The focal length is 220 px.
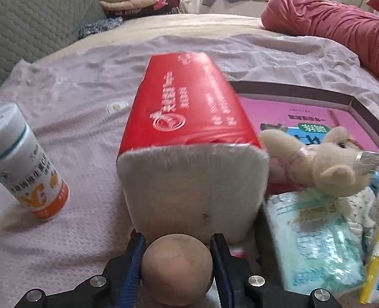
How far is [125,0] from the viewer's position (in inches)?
57.84

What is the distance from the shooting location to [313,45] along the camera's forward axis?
1.756 feet

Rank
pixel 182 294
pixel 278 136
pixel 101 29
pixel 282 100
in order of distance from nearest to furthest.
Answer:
pixel 182 294
pixel 278 136
pixel 282 100
pixel 101 29

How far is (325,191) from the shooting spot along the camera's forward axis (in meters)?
0.11

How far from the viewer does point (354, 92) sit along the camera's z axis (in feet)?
1.15

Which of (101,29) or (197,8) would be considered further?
(197,8)

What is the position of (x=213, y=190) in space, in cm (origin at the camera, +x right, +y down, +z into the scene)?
(1.2, 1.8, 11.0)

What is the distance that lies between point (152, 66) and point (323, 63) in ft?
1.69

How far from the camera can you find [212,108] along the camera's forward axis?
12.0 cm

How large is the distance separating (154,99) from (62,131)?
201 mm

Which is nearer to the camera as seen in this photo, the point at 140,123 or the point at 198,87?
the point at 140,123

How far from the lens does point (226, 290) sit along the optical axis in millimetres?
72

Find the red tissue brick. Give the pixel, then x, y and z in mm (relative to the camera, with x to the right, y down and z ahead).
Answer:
[190, 152], at (1, -1, 97)

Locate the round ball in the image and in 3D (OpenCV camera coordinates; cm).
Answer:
(177, 270), at (-0.5, 5.2, 8.9)

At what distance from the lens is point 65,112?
314mm

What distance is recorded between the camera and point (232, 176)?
0.11m

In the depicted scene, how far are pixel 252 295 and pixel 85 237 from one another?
139 mm

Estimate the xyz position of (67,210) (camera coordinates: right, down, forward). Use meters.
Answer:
(-0.112, 0.050, 0.176)

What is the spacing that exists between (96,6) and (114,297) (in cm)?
192.8
